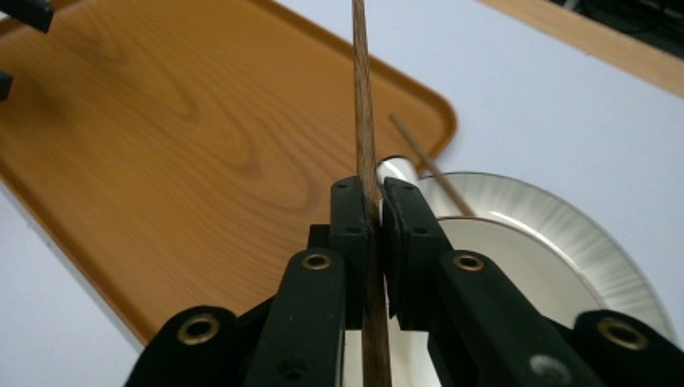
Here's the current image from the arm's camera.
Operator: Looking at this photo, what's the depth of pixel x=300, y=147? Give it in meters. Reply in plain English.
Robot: It's about 0.267 m away.
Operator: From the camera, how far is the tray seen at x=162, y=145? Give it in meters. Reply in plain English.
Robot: Looks like 0.264 m.
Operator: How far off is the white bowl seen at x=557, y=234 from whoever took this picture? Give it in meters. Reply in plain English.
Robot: It's roughly 0.220 m from the lens.
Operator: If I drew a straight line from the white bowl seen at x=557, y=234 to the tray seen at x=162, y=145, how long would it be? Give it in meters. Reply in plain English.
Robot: It's about 0.282 m.
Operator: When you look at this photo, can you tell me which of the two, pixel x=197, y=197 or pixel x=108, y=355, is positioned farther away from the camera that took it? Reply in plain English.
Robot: It would be pixel x=197, y=197.
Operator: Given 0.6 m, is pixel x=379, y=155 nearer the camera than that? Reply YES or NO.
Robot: YES
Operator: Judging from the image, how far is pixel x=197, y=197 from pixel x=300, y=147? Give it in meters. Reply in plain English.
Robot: Just about 0.082 m.
